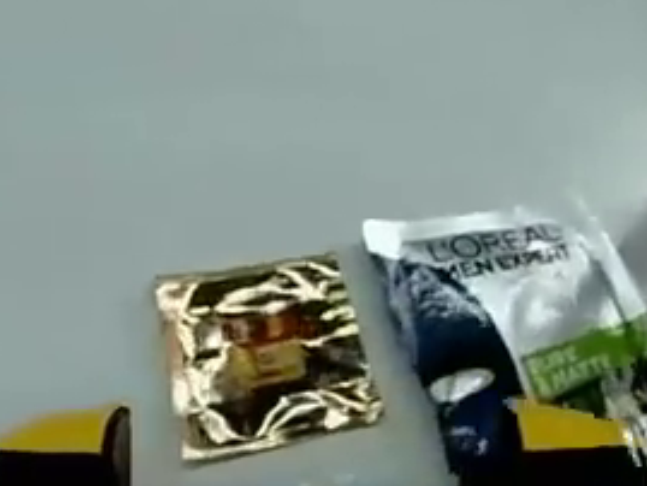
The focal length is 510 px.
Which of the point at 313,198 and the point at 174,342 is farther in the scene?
the point at 313,198

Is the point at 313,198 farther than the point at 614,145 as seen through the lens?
No

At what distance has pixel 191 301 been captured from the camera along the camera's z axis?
164 mm

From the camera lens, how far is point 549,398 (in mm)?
160

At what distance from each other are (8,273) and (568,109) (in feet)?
0.94

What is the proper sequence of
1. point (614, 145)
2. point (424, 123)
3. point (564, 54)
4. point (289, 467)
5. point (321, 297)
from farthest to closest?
point (564, 54) → point (614, 145) → point (424, 123) → point (321, 297) → point (289, 467)

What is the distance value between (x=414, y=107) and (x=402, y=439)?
153mm

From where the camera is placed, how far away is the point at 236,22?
0.821 ft

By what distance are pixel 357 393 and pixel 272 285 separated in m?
0.05

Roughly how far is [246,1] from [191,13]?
34mm

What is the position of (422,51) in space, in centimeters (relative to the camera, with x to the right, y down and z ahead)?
(5.5, -10.4, 26.4)

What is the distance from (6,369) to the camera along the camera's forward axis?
0.14 m

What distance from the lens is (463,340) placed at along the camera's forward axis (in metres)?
0.17

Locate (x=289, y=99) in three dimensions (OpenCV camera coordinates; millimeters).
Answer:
(-15, -64, 224)

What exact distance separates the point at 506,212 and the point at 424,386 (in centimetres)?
8.9

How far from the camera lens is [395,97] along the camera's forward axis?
237 mm

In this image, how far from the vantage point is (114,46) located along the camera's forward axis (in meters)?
0.23

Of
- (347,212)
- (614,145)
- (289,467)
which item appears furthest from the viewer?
(614,145)

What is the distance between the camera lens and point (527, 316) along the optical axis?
0.18 m

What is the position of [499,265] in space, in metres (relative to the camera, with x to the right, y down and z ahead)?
(0.068, 0.010, 0.189)

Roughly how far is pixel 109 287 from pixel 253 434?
68 mm

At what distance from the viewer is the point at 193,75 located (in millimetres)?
222

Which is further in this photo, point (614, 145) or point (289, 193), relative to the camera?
point (614, 145)
